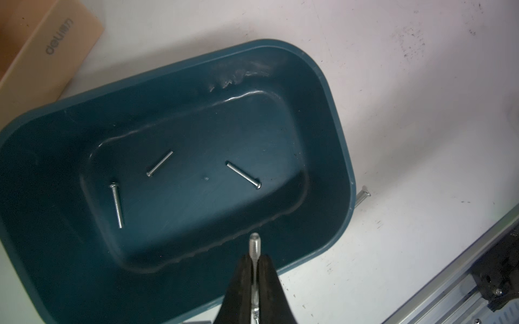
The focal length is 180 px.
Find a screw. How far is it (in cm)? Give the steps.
Position in the image: (114, 186)
Opposite edges: (113, 182), (119, 227)
Size in pixels = √((119 − 113)² + (227 − 182)²) = 45 px
Physical size ≈ 4.3 cm
Depth = focal length × physical size ÷ size in pixels = 180 × 4.3 ÷ 45 = 17.2 cm
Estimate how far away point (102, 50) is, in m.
0.172
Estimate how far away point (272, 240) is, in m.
0.178
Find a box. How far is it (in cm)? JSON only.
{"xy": [51, 31], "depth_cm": 13.4}
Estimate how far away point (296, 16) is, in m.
0.200
